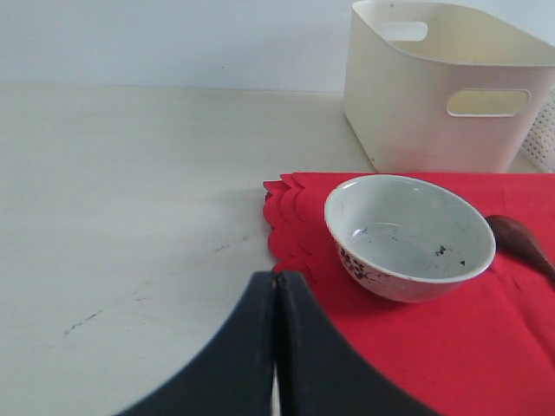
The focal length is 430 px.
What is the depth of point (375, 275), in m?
0.278
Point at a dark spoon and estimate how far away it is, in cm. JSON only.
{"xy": [515, 238], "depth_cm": 35.8}
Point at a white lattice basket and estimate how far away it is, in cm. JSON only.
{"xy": [538, 146], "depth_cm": 50.8}
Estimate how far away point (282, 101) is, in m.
0.615
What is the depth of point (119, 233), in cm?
38.5
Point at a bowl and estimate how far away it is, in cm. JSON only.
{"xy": [411, 240], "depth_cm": 35.4}
